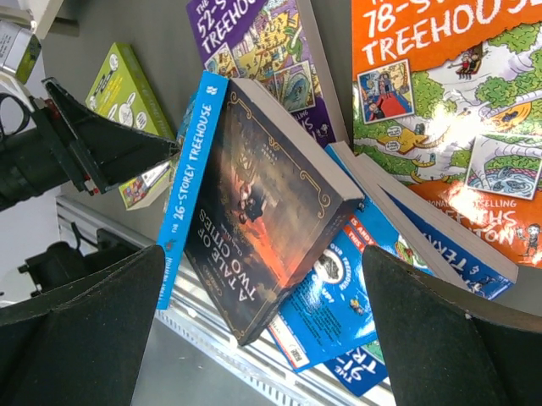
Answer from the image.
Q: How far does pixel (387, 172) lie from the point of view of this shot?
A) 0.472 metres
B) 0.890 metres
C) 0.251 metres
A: C
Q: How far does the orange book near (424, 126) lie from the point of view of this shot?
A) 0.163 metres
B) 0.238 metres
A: B
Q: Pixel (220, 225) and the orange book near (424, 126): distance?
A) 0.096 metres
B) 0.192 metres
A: B
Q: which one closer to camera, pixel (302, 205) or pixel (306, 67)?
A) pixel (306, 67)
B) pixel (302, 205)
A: B
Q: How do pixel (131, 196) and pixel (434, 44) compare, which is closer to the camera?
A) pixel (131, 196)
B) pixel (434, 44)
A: B
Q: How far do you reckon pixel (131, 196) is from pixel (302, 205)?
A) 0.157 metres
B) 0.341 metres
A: B
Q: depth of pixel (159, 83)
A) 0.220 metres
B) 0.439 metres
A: B
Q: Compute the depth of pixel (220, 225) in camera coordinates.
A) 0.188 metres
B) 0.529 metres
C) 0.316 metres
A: C
